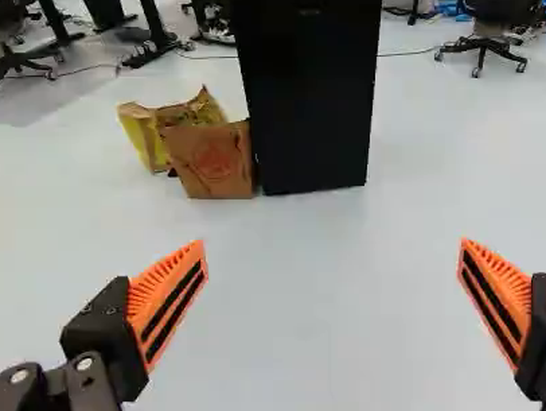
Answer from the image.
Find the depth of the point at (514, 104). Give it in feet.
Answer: approx. 5.5 ft
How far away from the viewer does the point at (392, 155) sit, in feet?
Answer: approx. 4.8 ft
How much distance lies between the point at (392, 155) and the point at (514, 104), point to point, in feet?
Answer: approx. 3.2 ft
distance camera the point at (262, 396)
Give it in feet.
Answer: approx. 2.8 ft
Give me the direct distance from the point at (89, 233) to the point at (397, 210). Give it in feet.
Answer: approx. 3.9 ft
